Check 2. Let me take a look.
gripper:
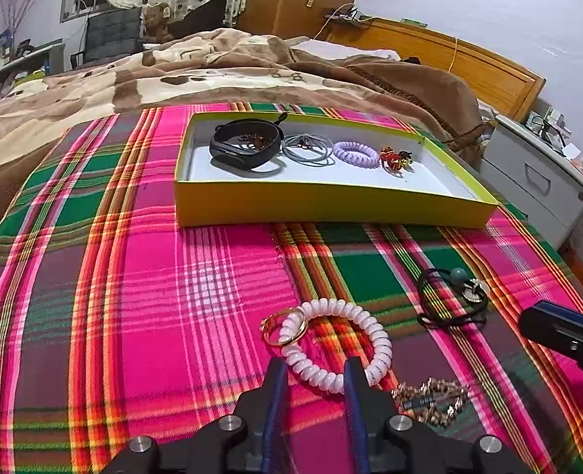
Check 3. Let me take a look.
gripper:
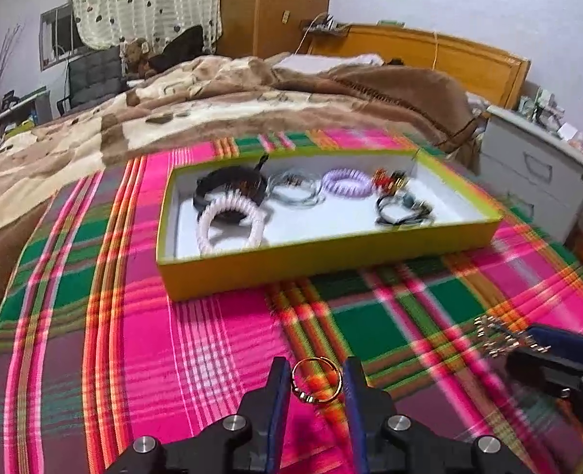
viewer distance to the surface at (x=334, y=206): 28 cm
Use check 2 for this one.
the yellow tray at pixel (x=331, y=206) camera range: 21 cm
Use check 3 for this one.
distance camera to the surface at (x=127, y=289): 19 cm
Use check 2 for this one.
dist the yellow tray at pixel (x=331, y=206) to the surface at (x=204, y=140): 17 cm
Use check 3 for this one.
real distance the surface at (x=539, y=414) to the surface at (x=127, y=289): 29 cm
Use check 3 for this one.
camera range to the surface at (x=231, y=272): 18 cm
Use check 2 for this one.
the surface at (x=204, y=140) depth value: 29 cm
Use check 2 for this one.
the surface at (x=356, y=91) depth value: 92 cm
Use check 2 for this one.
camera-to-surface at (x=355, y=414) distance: 8 cm
